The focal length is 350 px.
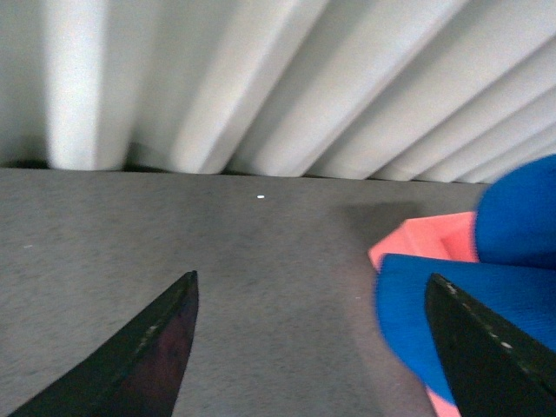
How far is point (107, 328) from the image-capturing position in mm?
375

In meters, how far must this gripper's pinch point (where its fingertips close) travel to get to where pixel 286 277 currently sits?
0.43

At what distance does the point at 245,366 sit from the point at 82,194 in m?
0.30

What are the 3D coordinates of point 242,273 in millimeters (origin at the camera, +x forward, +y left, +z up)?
(492, 49, -84)

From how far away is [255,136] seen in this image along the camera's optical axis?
0.56 meters

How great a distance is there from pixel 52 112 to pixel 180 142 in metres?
0.16

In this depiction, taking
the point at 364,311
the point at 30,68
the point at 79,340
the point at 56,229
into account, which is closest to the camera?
the point at 30,68

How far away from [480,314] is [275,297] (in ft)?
1.42

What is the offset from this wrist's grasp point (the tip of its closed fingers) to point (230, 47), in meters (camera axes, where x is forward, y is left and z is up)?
(0.269, 0.059, 0.200)

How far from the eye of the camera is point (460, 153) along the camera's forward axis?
770 millimetres

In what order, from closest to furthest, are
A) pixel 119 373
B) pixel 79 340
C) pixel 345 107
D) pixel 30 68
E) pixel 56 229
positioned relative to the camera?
pixel 119 373 < pixel 30 68 < pixel 79 340 < pixel 56 229 < pixel 345 107

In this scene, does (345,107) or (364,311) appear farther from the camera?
(364,311)

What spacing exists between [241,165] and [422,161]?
40.0cm

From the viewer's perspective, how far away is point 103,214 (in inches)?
17.20

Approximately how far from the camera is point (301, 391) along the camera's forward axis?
446mm

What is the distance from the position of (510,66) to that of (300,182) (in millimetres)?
357

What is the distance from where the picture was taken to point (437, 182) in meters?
0.88

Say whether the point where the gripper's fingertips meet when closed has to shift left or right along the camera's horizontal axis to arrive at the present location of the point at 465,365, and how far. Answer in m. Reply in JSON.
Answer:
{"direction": "right", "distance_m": 0.036}

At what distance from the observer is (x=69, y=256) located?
393 mm

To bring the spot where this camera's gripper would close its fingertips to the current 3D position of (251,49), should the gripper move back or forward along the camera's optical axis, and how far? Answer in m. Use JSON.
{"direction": "forward", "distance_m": 0.258}

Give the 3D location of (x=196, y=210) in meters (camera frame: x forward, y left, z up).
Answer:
(0.507, 0.118, 0.004)

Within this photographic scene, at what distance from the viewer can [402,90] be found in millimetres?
529

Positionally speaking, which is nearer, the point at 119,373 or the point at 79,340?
the point at 119,373

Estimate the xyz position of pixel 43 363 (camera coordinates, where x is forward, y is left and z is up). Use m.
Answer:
(0.334, 0.228, -0.146)

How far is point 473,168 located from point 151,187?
0.76 meters

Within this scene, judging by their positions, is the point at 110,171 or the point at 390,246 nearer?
the point at 110,171

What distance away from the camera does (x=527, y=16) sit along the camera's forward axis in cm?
41.3
